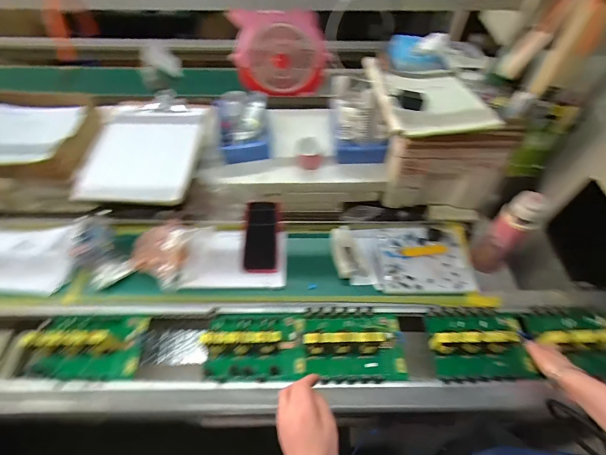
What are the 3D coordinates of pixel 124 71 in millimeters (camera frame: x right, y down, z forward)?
(-537, -469, 1025)

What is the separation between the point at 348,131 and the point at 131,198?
486 mm

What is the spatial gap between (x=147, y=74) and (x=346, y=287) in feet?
2.85

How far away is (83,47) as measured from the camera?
3.542 ft

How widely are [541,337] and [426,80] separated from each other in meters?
0.56

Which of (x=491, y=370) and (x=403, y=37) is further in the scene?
(x=403, y=37)

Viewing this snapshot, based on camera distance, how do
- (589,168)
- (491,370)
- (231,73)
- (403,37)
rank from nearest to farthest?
(491,370)
(589,168)
(403,37)
(231,73)

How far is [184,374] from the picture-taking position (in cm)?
68.8

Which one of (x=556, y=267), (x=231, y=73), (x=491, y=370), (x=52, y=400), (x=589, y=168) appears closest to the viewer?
(x=52, y=400)

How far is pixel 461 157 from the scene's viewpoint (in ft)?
2.42

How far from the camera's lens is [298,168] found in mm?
829

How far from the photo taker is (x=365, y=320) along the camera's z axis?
66.2 centimetres

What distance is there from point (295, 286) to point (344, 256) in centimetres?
12.1

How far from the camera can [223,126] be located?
2.752 feet

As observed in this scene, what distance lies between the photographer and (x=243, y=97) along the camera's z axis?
85.0cm

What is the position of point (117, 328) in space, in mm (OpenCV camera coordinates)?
(-345, 188, 632)

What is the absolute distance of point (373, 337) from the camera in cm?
59.6

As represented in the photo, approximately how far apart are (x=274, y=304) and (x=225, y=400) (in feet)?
0.61

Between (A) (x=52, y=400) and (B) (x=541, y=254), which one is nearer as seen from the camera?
(A) (x=52, y=400)

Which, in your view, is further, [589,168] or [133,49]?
[133,49]

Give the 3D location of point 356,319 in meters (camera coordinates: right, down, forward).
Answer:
(0.105, 0.179, 0.664)

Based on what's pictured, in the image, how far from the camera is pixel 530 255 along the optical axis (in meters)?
0.90

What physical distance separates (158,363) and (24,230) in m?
0.42
